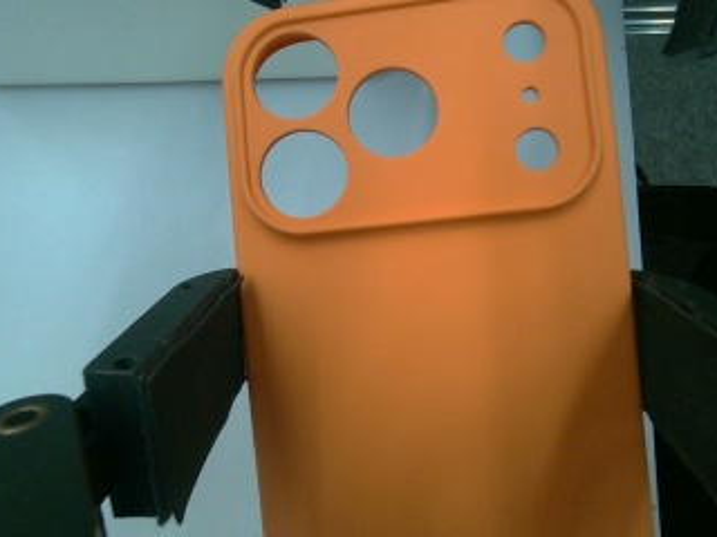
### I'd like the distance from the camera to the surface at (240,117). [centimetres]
8.8cm

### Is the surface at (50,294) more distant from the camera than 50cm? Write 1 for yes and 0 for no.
0

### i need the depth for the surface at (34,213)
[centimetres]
25.5cm

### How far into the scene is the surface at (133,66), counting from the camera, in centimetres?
26.0cm

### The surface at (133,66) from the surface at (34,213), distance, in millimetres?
92mm

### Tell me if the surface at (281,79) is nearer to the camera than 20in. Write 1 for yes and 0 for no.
1

